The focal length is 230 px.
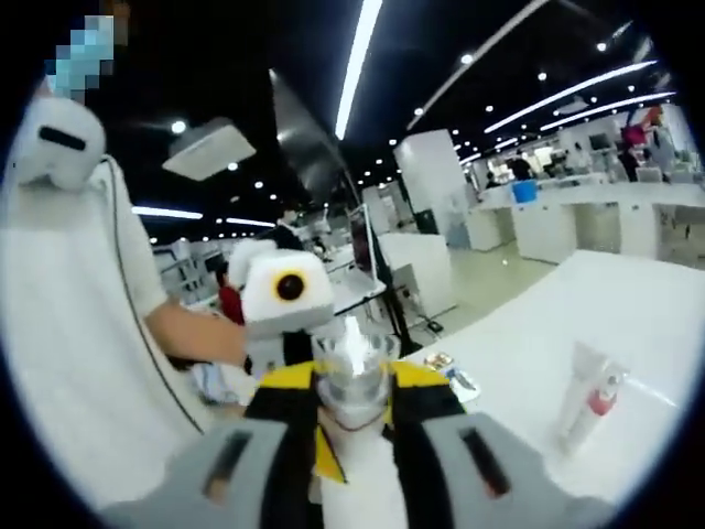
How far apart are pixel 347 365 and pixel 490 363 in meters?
0.424

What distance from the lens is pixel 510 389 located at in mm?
288

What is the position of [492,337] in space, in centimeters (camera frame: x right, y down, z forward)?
(31.2, 17.1, 43.0)

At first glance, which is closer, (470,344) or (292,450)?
(292,450)

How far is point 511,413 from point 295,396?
37.5 centimetres

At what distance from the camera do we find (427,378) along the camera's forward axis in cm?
8.8

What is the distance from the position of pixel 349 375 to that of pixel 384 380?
1.7 centimetres

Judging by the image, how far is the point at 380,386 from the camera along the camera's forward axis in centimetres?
9.2

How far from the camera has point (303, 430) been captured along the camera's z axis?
0.062 metres

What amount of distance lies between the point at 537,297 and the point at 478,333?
19.3 centimetres

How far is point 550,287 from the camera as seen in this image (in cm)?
44.5

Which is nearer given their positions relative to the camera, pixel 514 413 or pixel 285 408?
pixel 285 408

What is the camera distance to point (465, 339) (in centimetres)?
47.4

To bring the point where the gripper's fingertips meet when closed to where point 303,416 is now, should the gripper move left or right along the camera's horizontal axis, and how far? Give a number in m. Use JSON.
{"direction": "left", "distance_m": 0.030}

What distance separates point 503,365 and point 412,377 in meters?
0.398

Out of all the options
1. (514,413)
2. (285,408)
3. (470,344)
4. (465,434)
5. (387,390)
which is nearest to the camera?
(465,434)

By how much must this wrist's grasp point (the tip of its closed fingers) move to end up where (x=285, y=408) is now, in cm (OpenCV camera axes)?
(-3.7, 0.0, -5.6)

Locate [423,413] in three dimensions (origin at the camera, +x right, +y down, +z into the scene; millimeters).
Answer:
(25, 55, 67)

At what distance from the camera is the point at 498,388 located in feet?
1.005

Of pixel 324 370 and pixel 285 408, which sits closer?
pixel 285 408

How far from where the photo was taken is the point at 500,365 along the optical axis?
0.351 metres

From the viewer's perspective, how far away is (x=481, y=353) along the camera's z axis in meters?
0.409

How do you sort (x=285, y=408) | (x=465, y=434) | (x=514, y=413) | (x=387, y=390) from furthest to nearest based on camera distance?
(x=514, y=413) → (x=387, y=390) → (x=285, y=408) → (x=465, y=434)

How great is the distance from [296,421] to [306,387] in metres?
0.019

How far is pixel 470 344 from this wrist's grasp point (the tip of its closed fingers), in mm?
433

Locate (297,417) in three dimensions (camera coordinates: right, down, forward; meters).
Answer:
(-0.020, 0.056, 0.068)

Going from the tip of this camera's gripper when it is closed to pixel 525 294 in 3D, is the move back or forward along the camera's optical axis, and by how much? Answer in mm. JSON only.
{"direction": "forward", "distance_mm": 358}
